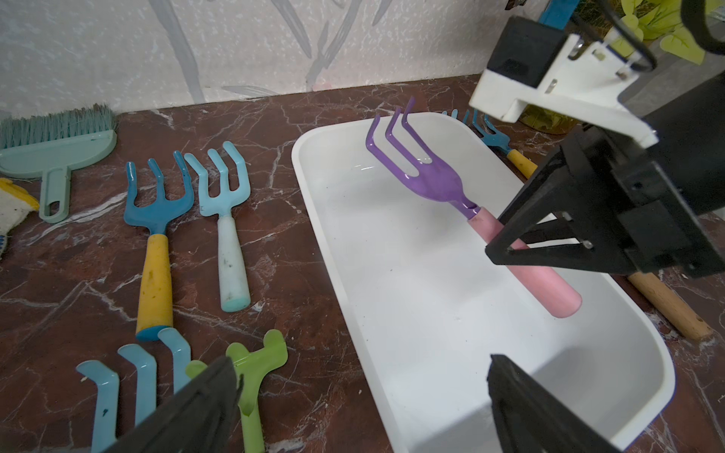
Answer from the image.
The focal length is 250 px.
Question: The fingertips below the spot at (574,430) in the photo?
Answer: no

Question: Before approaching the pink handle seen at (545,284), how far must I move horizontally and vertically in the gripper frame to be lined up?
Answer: right by 14.6 centimeters and down by 4.2 centimeters

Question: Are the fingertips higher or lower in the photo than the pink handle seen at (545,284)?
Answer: lower

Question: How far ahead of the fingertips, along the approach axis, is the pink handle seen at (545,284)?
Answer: 9.8 centimeters

